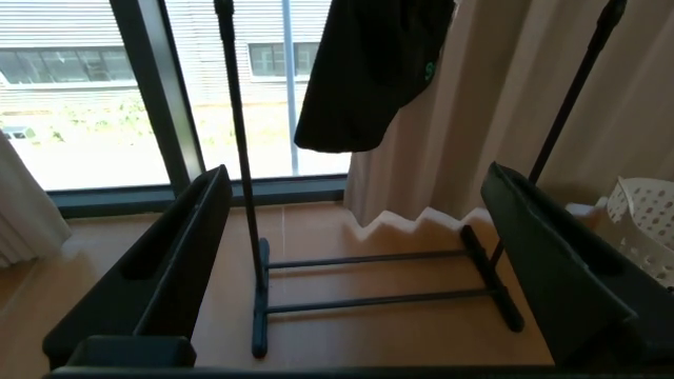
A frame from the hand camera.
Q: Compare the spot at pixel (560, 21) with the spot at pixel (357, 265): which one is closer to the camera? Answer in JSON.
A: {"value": "spot at pixel (560, 21)"}
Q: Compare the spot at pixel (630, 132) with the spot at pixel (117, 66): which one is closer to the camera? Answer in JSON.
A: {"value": "spot at pixel (630, 132)"}
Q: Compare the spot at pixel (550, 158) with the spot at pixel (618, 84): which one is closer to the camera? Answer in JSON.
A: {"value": "spot at pixel (618, 84)"}
